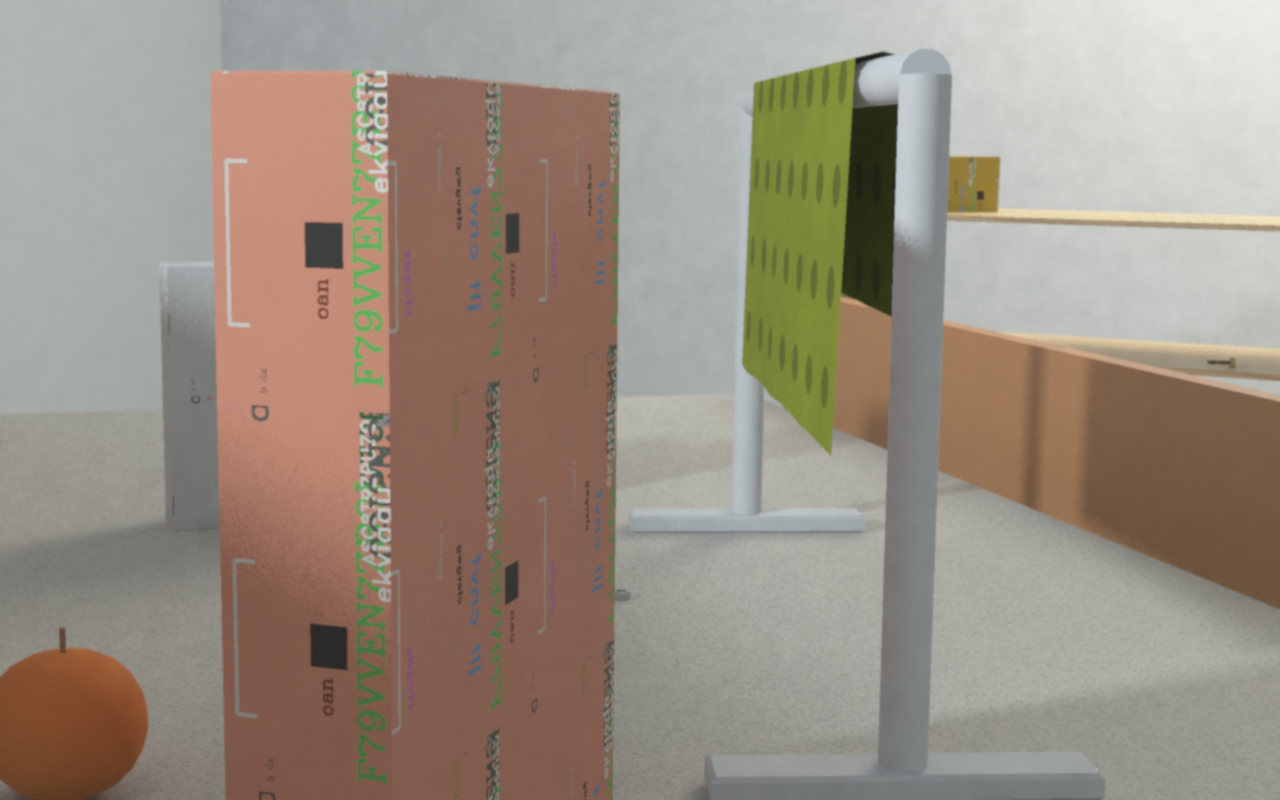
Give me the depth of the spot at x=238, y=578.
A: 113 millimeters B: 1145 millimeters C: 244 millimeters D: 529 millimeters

D

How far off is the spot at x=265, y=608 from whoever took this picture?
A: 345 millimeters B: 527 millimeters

B

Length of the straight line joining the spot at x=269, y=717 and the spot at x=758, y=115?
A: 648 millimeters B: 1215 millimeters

A

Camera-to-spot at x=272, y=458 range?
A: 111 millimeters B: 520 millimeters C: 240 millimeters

B

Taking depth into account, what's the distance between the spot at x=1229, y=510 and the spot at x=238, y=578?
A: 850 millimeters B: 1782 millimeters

A

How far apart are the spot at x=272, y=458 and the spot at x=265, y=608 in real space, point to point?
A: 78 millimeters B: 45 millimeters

B

